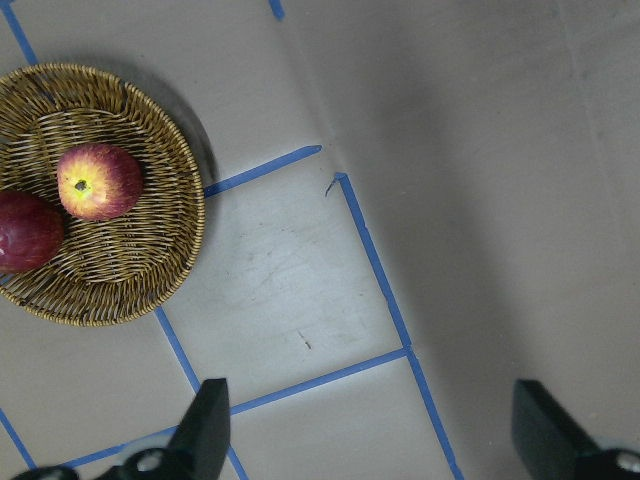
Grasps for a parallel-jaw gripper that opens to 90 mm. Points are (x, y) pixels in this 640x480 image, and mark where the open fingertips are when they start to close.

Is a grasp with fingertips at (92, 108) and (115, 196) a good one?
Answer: No

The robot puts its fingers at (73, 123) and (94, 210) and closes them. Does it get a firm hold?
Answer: No

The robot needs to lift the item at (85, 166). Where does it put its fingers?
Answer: [[87, 132], [114, 227]]

